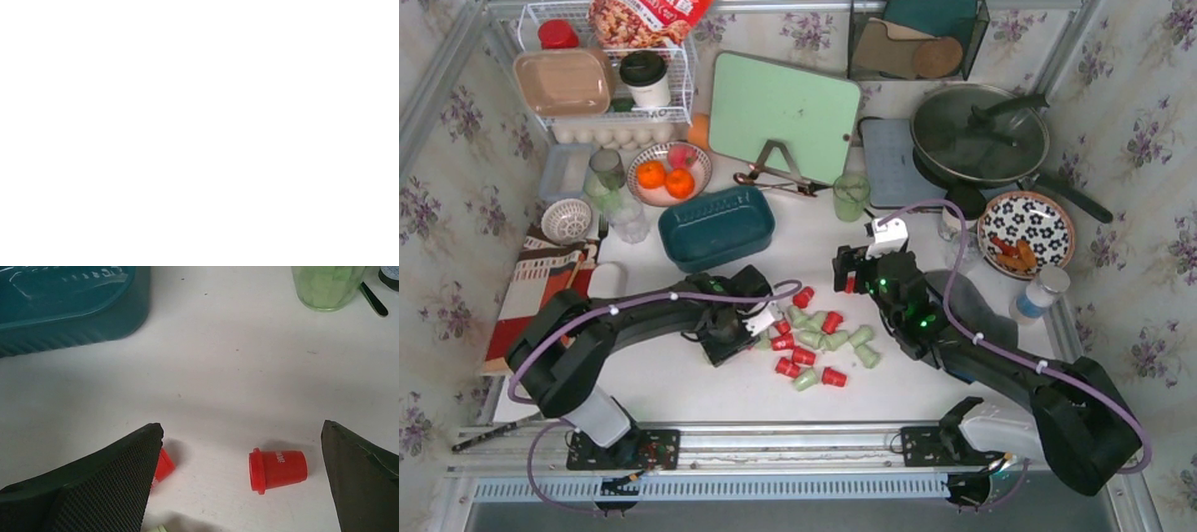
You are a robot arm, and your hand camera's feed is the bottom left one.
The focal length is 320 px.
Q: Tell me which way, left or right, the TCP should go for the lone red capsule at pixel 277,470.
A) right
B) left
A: A
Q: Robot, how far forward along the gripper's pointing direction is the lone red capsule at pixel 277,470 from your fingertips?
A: 3 cm
